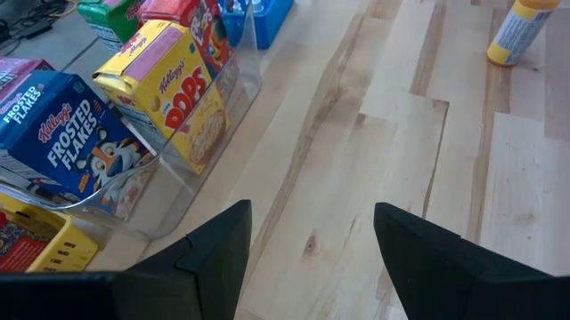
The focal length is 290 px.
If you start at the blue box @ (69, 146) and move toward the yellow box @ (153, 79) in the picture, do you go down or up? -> up
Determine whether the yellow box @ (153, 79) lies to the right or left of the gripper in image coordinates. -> left
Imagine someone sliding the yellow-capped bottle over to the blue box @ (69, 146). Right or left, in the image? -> left
